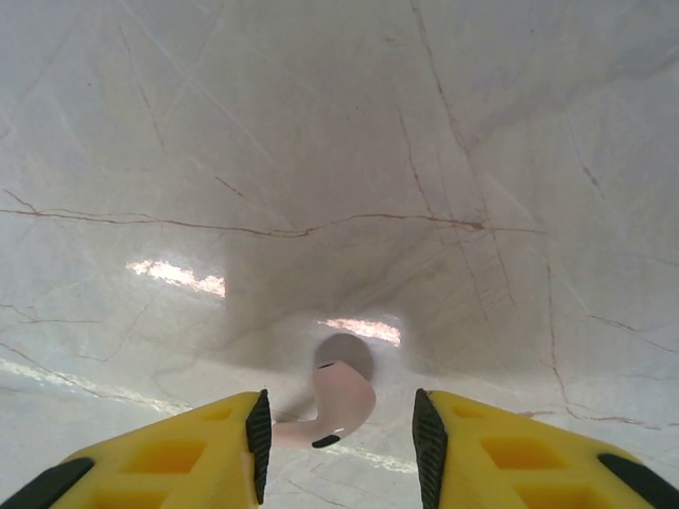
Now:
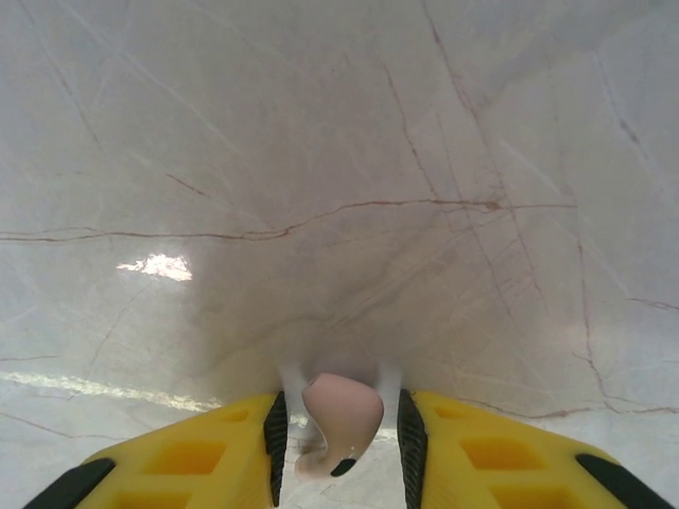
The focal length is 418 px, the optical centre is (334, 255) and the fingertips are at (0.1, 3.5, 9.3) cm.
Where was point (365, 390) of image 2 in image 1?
[361, 379]
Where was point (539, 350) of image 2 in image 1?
[511, 354]
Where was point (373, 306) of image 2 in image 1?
[372, 303]
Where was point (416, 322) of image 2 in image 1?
[407, 320]
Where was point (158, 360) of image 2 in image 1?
[185, 333]
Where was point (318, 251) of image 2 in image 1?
[331, 251]
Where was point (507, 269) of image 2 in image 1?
[487, 281]
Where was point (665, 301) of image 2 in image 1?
[619, 321]
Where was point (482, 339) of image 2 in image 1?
[462, 340]
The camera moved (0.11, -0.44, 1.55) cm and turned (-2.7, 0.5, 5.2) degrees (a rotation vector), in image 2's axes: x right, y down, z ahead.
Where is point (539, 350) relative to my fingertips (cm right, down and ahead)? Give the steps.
Match in image 1: (511, 354)
Lens distortion: small
Corrected for the turn = (511, 354) rotated by (2.7, -0.5, -5.2) degrees = (512, 317)
Parallax in y = 317 - 350 = -33 px
Pixels from centre = 317 - 255 = 62 px
Depth = (focal length × move down - pixels from centre × move ahead) / parallax = (418 × (-0.44) - 62 × 1.55) / (-33) = (-183.92 - 96.1) / (-33) = -280.02 / (-33) = 8.5 cm
Right of the camera = (x - centre x) × depth / focal length = (539 - 334) × 8.5 / 418 = 4.2 cm
Down from the camera = (y - centre y) × depth / focal length = (350 - 255) × 8.5 / 418 = 1.9 cm
From the fingertips = (right, down, depth) - fingertips = (4.2, 1.9, 8.5) - (0.1, 3.5, 9.3) = (4.1, -1.6, -0.8) cm
Would the fingertips close on that exact spot? maybe
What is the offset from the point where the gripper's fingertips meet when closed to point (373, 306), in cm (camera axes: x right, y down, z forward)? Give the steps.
Match in image 1: (372, 303)
Lens distortion: small
Corrected for the turn = (372, 303) rotated by (2.7, -0.5, -5.2) degrees = (371, 280)
Parallax in y = 280 - 306 = -26 px
Pixels from centre = 280 - 255 = 25 px
Depth = (focal length × move down - pixels from centre × move ahead) / parallax = (418 × (-0.44) - 25 × 1.55) / (-26) = (-183.92 - 38.75) / (-26) = -222.67 / (-26) = 8.6 cm
Right of the camera = (x - centre x) × depth / focal length = (373 - 334) × 8.6 / 418 = 0.8 cm
Down from the camera = (y - centre y) × depth / focal length = (306 - 255) × 8.6 / 418 = 1.0 cm
From the fingertips = (right, down, depth) - fingertips = (0.8, 1.0, 8.6) - (0.1, 3.5, 9.3) = (0.7, -2.5, -0.7) cm
Would the fingertips close on that exact spot? no
